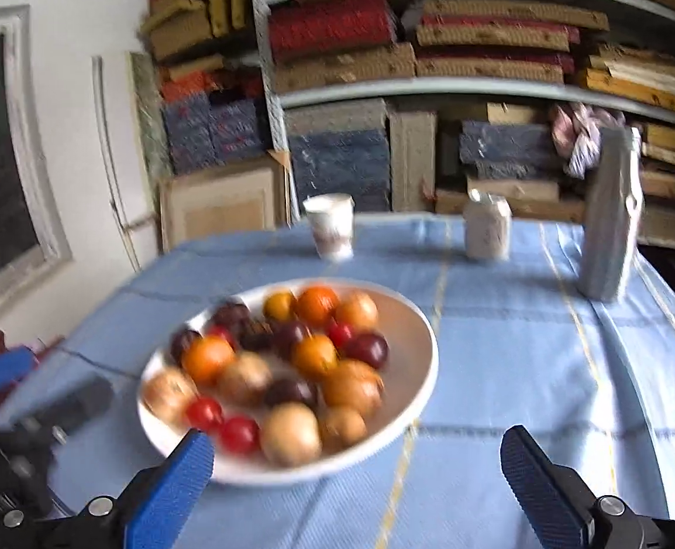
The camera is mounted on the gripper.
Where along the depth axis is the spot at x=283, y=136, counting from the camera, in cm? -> 139.2 centimeters
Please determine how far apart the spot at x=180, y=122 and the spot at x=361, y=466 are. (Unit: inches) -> 69.0 inches
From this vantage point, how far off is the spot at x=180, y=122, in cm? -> 152.1 centimeters
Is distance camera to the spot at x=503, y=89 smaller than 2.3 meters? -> yes
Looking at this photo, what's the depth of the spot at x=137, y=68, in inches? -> 51.2 inches
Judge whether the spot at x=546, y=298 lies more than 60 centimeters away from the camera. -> no
